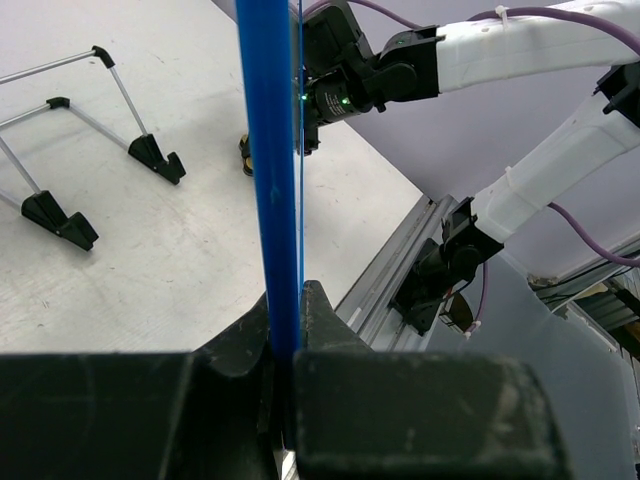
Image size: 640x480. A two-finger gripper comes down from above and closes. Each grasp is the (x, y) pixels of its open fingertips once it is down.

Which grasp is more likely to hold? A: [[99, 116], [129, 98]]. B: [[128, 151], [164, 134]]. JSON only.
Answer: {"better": "B", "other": "off_balance"}

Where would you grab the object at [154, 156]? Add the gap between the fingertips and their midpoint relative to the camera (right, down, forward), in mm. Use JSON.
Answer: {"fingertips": [[137, 162], [167, 145]], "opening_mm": 55, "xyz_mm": [-195, -110, 478]}

